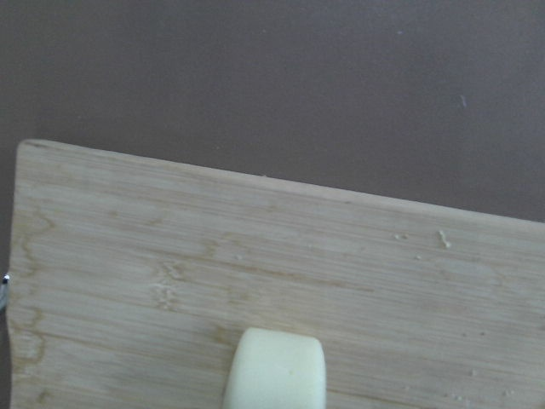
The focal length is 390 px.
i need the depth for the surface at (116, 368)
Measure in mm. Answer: 181 millimetres
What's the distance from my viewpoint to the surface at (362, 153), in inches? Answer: 7.1 inches
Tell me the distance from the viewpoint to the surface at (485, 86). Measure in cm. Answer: 17.4 centimetres
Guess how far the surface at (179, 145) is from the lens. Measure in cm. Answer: 18.3 centimetres
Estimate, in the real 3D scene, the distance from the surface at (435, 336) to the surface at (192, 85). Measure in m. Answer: 0.155 metres
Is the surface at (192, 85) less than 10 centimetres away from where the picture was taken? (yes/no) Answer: no
